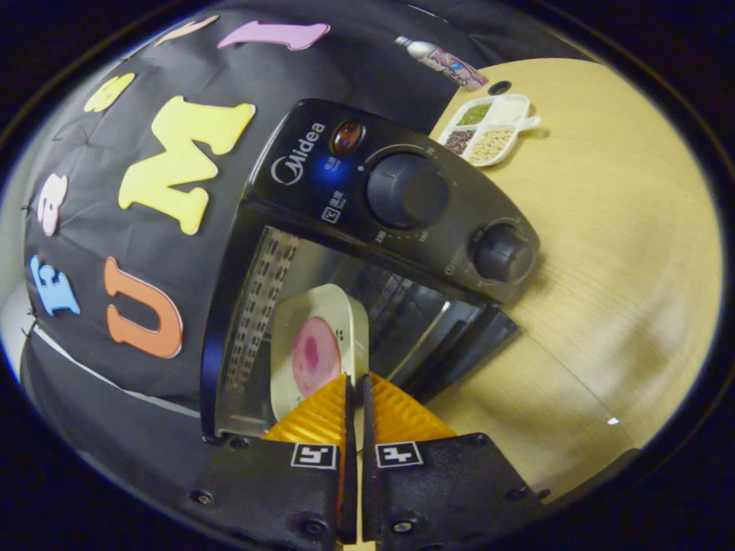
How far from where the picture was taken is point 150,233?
16.04 inches

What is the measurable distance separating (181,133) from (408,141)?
1.905ft

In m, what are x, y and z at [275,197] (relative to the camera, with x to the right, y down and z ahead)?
(-0.037, -0.036, 0.090)

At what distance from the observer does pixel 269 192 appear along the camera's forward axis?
8.9 cm

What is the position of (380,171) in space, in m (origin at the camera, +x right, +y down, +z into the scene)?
(0.006, -0.048, 0.093)

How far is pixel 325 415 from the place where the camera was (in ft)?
0.301

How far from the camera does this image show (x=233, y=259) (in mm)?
105

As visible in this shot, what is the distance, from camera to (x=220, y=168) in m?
0.405

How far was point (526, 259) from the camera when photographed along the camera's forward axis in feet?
0.407

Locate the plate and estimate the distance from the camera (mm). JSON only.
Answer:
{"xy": [352, 332], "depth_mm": 144}

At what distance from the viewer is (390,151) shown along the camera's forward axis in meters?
0.093

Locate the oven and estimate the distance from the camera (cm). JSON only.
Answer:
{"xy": [352, 252], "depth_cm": 11.6}

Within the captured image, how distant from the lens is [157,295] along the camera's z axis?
1.520 ft

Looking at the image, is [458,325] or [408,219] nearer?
[408,219]

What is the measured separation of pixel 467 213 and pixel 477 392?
0.549ft

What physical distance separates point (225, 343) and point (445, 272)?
0.137 m

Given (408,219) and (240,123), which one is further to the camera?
(240,123)

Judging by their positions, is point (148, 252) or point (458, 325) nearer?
point (458, 325)

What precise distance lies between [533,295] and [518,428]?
0.123 metres
